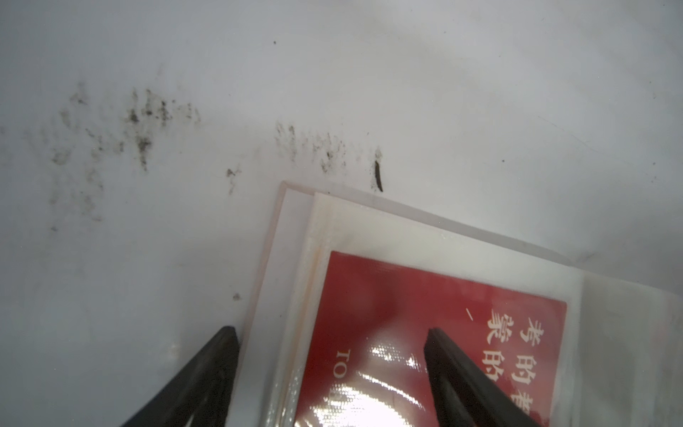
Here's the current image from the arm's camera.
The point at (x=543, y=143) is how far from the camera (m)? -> 0.151
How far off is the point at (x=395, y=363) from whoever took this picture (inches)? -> 4.4
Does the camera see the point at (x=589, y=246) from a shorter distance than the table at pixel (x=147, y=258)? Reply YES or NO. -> NO
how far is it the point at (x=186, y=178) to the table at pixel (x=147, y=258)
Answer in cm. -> 3.2
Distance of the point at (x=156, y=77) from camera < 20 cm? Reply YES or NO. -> YES
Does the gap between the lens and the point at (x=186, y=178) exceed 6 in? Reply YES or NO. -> NO
